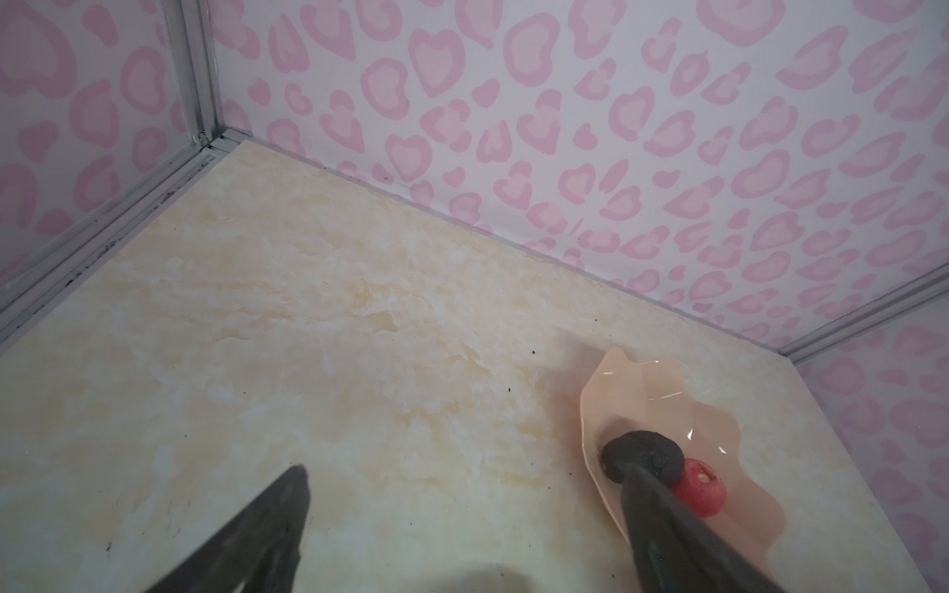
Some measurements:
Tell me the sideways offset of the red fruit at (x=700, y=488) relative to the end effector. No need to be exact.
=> 25 cm right.
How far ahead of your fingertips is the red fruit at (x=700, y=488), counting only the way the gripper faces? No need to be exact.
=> 17 cm.
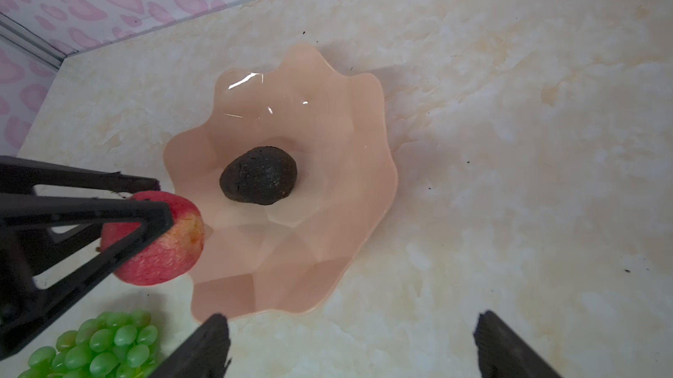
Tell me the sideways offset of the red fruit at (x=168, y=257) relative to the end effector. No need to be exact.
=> 11 cm left.
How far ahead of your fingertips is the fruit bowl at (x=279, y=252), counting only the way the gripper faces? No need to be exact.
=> 15 cm.
